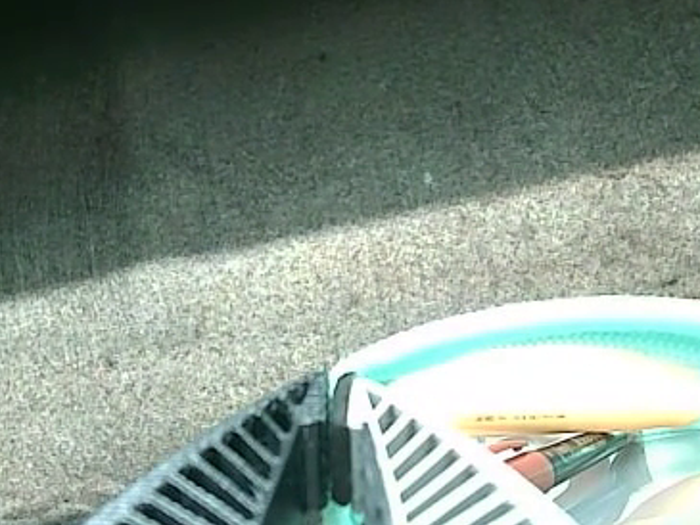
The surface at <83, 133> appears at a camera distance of 30 centimeters.
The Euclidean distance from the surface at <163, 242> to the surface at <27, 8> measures 9 centimeters.
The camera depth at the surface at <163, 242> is 30 centimeters.
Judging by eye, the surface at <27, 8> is 31 centimeters from the camera.
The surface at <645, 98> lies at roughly 27 centimeters from the camera.
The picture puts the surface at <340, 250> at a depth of 29 centimeters.
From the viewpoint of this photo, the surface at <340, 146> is 29 centimeters away.
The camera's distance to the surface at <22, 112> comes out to 31 centimeters.
